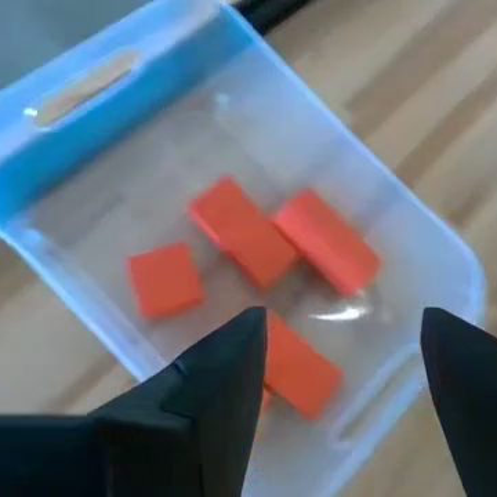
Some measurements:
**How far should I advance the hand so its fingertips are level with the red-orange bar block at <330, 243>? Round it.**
13 centimeters.

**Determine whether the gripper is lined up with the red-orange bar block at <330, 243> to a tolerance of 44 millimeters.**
Yep.

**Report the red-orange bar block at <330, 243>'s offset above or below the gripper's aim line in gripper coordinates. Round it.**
2 centimeters down.

